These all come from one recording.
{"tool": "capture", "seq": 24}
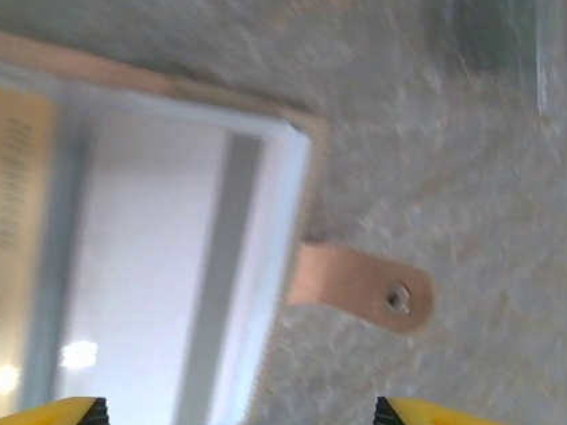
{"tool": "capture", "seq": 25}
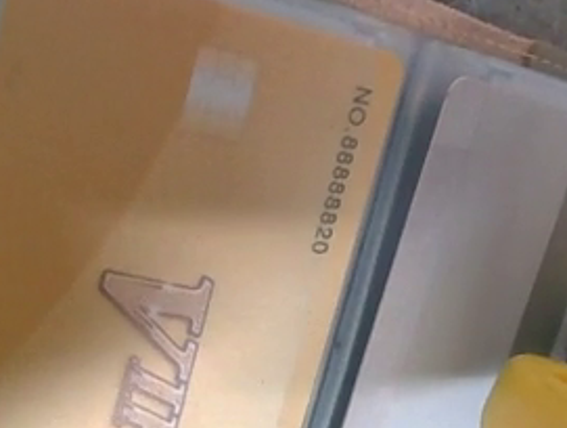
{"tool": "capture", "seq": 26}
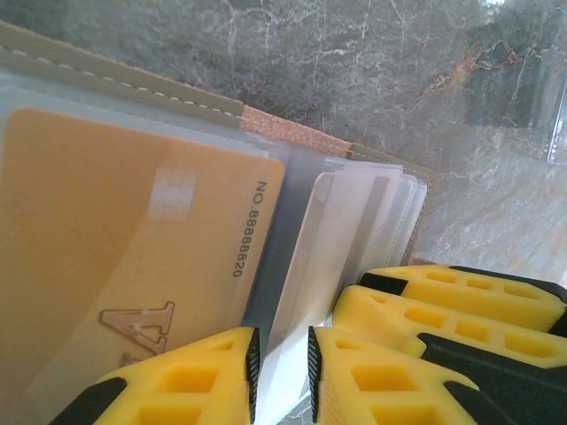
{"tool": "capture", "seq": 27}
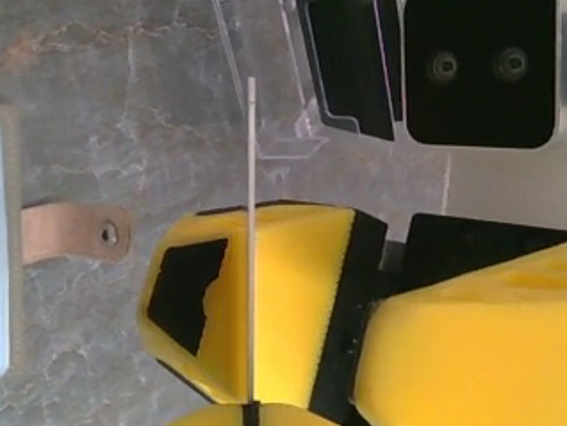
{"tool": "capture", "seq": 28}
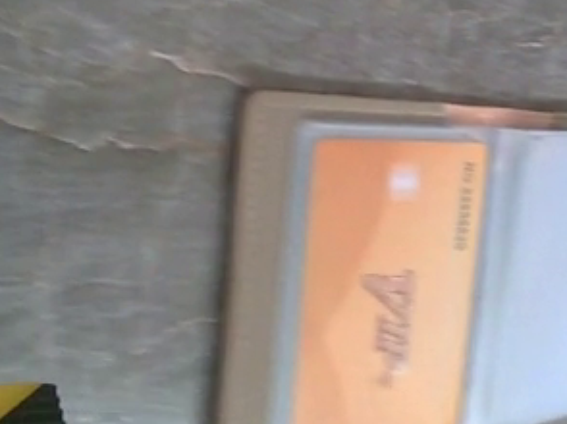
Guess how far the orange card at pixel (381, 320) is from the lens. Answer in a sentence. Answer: The range from the camera to the orange card at pixel (381, 320) is 20 cm.
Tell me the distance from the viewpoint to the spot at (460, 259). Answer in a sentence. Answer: The spot at (460, 259) lies at roughly 21 cm from the camera.
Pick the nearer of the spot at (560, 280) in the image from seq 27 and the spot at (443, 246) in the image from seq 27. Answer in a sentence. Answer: Out of the spot at (560, 280) in the image from seq 27 and the spot at (443, 246) in the image from seq 27, closest to the camera is the spot at (560, 280) in the image from seq 27.
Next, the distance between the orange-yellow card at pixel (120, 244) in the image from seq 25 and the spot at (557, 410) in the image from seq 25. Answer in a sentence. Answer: The straight-line distance between the orange-yellow card at pixel (120, 244) in the image from seq 25 and the spot at (557, 410) in the image from seq 25 is 6 cm.
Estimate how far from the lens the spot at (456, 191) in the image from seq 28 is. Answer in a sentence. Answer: The spot at (456, 191) in the image from seq 28 has a depth from the camera of 21 cm.
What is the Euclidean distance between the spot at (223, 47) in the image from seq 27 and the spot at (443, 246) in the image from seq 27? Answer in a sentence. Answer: The direct distance between the spot at (223, 47) in the image from seq 27 and the spot at (443, 246) in the image from seq 27 works out to 22 cm.
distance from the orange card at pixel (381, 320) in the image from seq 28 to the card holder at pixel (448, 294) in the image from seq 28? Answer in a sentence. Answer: The direct distance between the orange card at pixel (381, 320) in the image from seq 28 and the card holder at pixel (448, 294) in the image from seq 28 works out to 2 cm.
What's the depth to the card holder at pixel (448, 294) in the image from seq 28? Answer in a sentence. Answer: Seen from the camera, the card holder at pixel (448, 294) in the image from seq 28 lies at a depth of 21 cm.
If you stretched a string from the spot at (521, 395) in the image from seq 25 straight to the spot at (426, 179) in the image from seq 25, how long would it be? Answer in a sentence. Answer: The distance separating the spot at (521, 395) in the image from seq 25 and the spot at (426, 179) in the image from seq 25 is roughly 4 cm.
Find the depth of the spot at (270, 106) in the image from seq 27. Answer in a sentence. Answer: From the lens, the spot at (270, 106) in the image from seq 27 is about 40 cm away.
